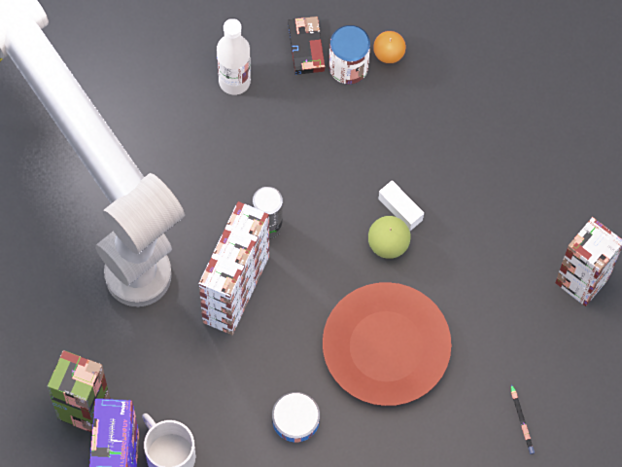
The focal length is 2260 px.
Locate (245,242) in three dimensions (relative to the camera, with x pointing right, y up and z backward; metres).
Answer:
(-0.114, -0.016, -3.922)

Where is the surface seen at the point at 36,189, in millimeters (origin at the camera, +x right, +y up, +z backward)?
(-508, 82, -4184)

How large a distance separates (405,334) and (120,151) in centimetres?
67.2

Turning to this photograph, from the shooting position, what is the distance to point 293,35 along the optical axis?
4278 millimetres

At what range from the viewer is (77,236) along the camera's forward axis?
4153mm

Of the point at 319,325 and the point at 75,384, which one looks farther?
the point at 319,325

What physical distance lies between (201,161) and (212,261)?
35.1 centimetres

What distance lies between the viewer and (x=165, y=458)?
4.004 m

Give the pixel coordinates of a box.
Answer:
(77, 389)

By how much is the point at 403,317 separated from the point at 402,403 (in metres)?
0.167

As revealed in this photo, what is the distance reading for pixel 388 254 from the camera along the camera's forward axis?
13.452ft

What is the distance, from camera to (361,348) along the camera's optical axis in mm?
4081

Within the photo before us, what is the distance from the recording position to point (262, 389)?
4055mm

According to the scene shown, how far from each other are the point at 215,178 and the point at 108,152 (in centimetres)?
47.5

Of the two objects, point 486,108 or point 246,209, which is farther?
point 486,108

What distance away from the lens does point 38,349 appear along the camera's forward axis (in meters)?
4.075

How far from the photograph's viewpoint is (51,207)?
417.2cm
